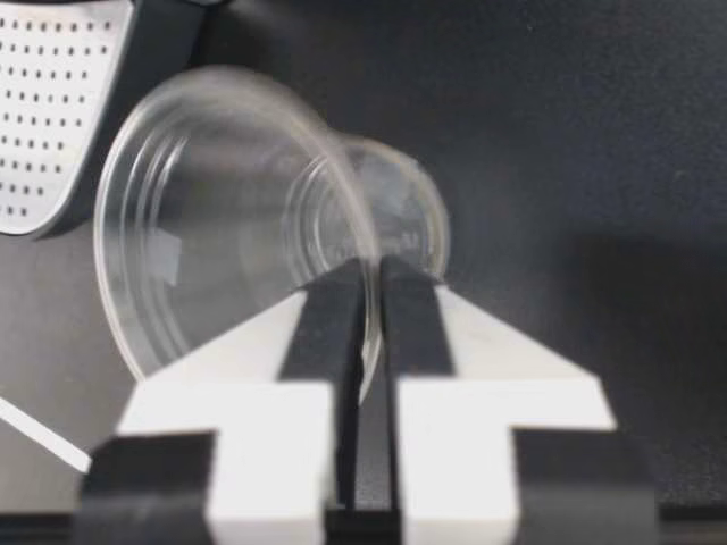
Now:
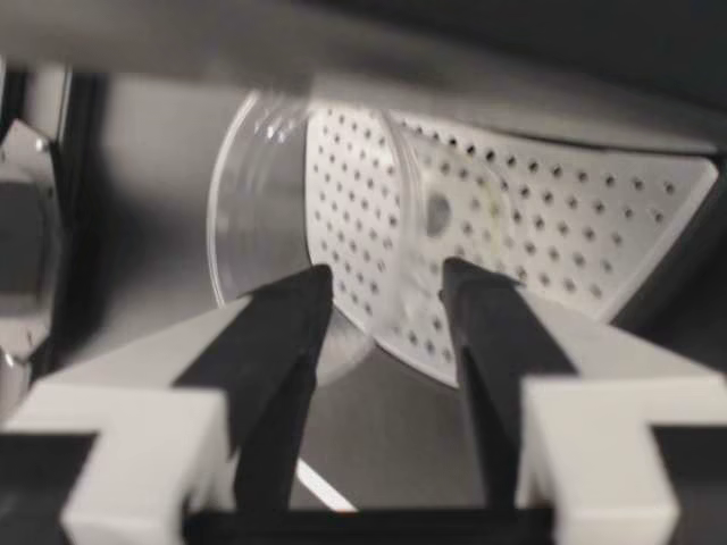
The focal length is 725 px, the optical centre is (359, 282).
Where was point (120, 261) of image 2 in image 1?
out of view
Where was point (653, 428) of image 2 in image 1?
on the gripper
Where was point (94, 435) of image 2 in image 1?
on the gripper
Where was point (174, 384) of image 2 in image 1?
on the gripper
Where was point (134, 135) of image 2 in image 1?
out of view
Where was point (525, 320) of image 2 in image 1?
on the gripper
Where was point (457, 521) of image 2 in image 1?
on the gripper
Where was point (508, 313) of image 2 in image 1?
on the gripper
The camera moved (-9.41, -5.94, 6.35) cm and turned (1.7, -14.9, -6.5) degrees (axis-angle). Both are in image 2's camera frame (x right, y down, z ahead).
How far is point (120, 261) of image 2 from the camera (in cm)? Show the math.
In image 1: out of view, so can't triangulate
Depth by eye: about 52.8 cm
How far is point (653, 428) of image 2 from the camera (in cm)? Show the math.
In image 1: it moves with the camera, so can't triangulate
Depth by eye: about 6.1 cm
